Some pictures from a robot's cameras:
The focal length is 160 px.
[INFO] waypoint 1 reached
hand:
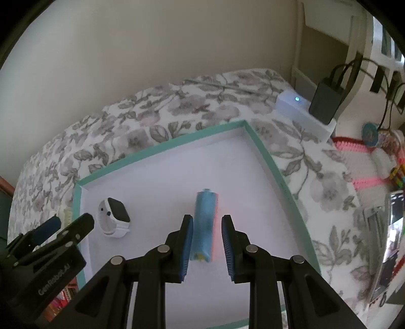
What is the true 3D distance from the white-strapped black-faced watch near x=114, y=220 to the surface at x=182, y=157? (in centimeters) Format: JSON {"estimate_cm": 12.8}
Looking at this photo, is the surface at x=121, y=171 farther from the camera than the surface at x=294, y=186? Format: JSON {"estimate": true}
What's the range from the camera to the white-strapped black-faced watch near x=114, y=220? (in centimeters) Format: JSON {"estimate_cm": 15.9}
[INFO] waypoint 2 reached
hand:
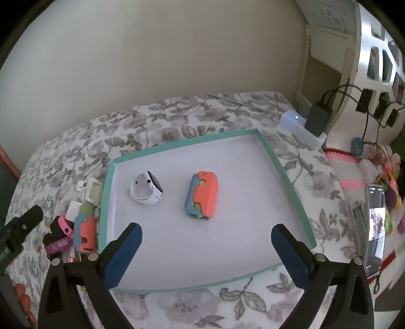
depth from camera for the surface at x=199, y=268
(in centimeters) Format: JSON {"estimate_cm": 18.1}
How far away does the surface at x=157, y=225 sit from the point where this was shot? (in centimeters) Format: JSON {"estimate_cm": 21.9}
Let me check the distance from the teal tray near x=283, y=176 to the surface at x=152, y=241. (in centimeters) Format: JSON {"estimate_cm": 22.2}
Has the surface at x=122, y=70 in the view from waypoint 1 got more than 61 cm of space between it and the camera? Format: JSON {"estimate": false}
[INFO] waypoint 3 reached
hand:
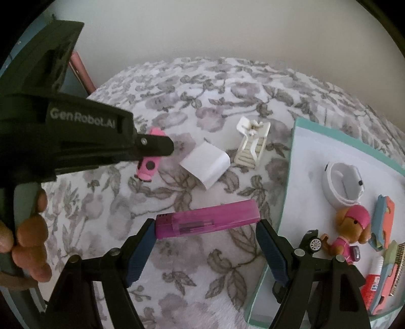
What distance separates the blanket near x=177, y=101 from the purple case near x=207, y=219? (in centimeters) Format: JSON {"estimate_cm": 25.9}
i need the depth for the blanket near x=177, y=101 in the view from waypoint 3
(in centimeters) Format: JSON {"estimate_cm": 28.4}
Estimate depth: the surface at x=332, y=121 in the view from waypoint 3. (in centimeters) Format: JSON {"estimate_cm": 18.9}
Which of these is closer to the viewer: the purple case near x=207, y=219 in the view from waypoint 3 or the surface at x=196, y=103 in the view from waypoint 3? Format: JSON {"estimate": "purple case near x=207, y=219 in the view from waypoint 3"}
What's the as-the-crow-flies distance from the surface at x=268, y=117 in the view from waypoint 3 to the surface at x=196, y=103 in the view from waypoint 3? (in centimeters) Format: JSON {"estimate_cm": 13.4}
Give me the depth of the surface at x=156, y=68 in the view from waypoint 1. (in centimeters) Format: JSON {"estimate_cm": 33.1}
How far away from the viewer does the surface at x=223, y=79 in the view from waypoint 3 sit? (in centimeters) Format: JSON {"estimate_cm": 29.8}
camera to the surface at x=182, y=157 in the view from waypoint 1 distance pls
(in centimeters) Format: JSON {"estimate_cm": 22.1}
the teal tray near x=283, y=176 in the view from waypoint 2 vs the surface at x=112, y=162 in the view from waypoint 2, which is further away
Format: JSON {"estimate": "surface at x=112, y=162 in the view from waypoint 2"}
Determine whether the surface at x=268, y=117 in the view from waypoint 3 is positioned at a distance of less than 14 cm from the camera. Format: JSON {"estimate": false}
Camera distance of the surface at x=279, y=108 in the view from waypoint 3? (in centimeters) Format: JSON {"estimate_cm": 22.5}
